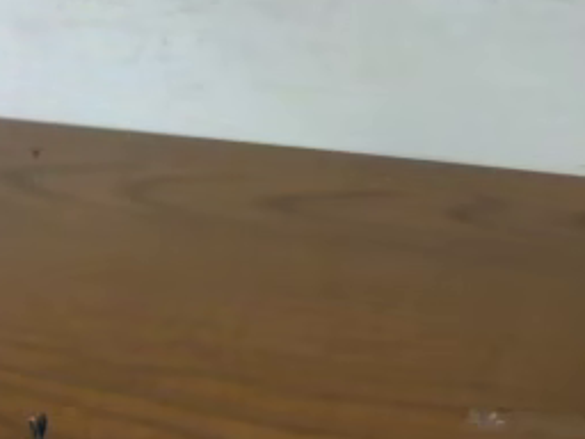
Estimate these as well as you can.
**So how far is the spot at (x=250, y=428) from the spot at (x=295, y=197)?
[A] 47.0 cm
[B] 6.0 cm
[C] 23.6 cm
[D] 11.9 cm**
[C]

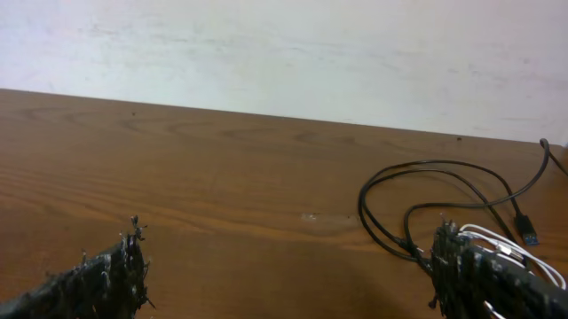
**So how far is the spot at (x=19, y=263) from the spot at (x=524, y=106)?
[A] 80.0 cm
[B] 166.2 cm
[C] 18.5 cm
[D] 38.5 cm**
[A]

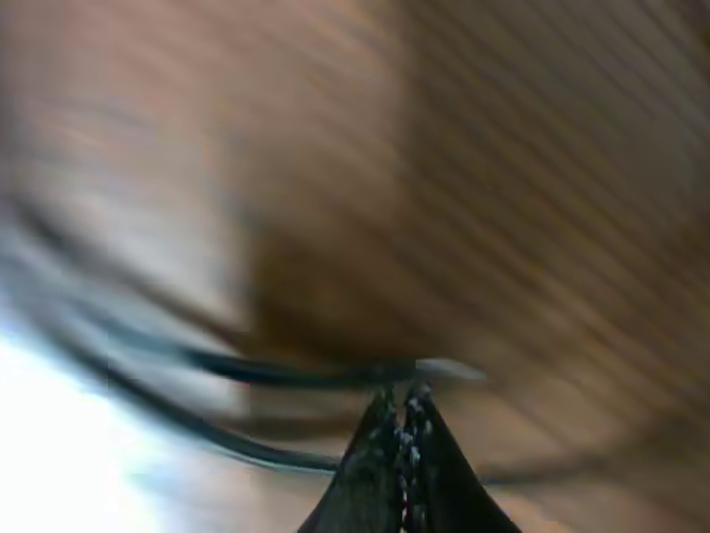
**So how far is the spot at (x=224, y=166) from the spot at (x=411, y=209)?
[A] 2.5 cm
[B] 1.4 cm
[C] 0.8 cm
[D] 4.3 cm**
[D]

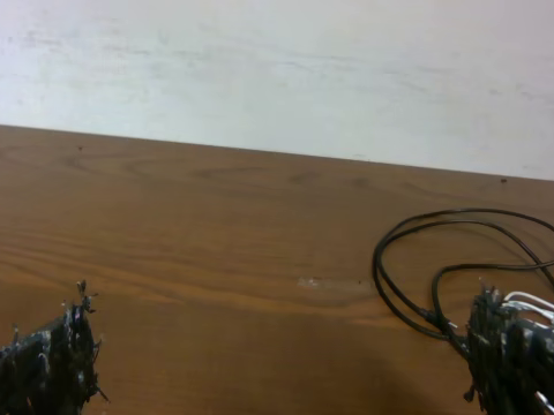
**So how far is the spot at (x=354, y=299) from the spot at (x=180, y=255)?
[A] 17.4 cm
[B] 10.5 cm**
[A]

